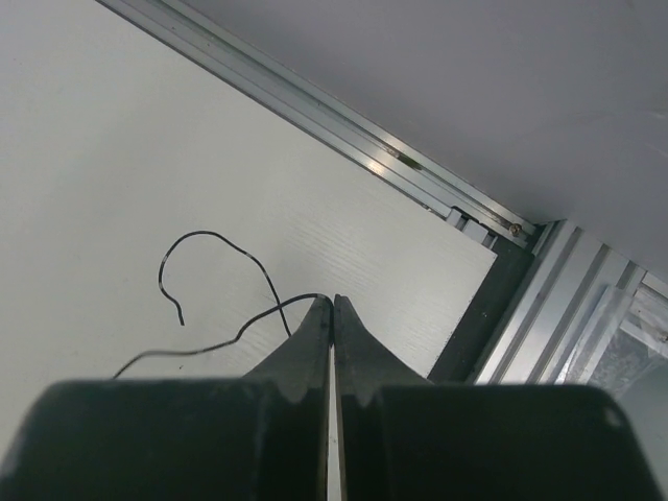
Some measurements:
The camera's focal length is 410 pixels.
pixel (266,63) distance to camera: 361 mm.
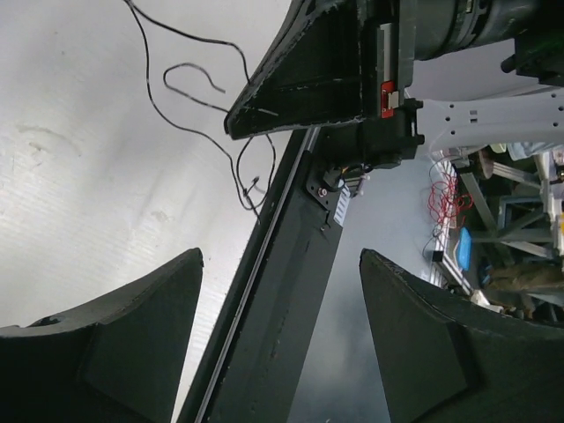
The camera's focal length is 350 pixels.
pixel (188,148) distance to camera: 375 mm.
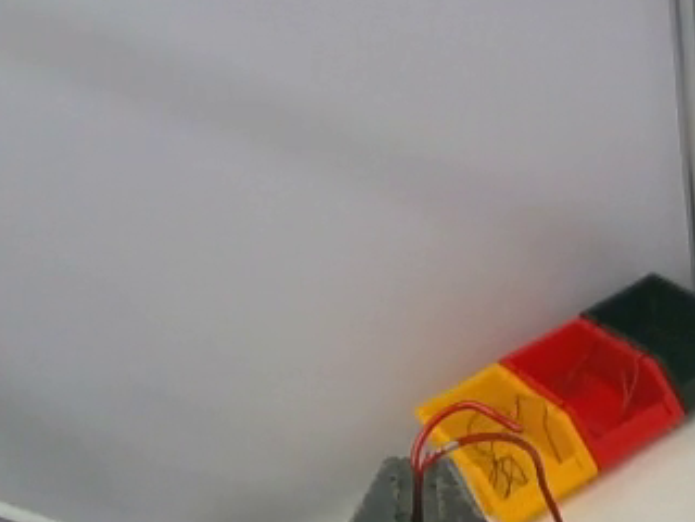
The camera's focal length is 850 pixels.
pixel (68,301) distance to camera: 817 mm.
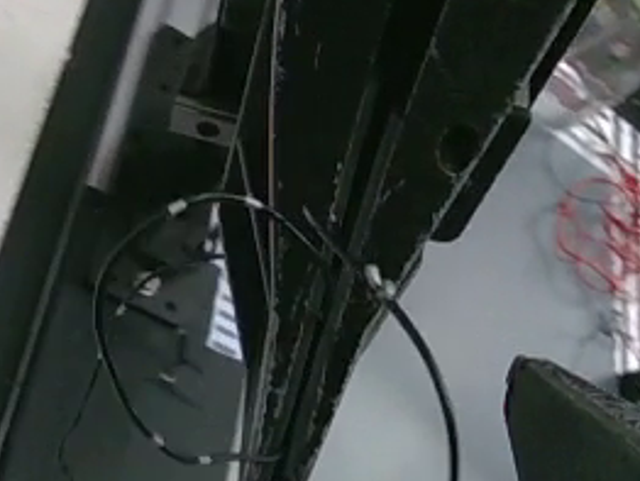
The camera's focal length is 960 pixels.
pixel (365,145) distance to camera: 189 mm.
